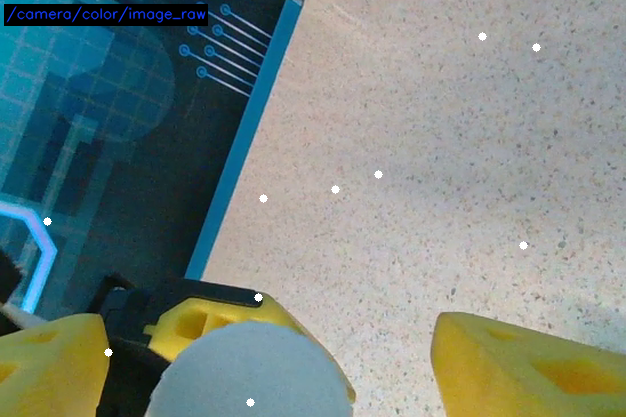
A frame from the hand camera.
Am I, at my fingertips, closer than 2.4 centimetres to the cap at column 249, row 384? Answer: yes
